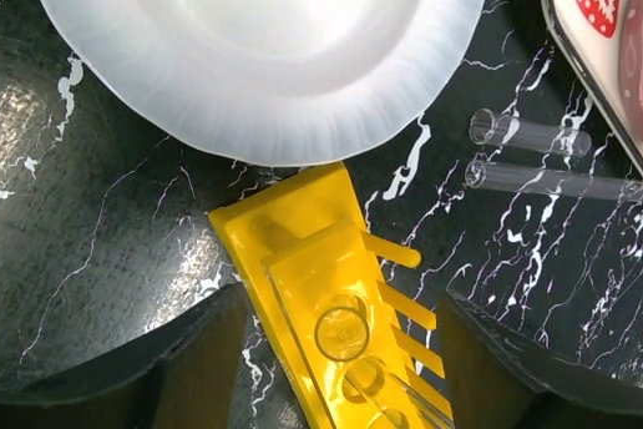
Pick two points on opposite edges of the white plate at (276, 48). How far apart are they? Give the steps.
Actual span ~ 17.7 cm
Edge pixels: (72, 48), (466, 48)
Apparent span = 466 - 72 = 394 px
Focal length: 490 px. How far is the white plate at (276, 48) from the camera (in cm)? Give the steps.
Distance = focal length * actual span / apparent span = 490 * 17.7 / 394 = 22.0 cm
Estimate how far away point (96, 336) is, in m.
0.240
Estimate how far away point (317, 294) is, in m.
0.185
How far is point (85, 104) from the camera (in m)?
0.215
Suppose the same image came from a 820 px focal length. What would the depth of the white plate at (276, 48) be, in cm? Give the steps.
Distance = focal length * actual span / apparent span = 820 * 17.7 / 394 = 36.8 cm
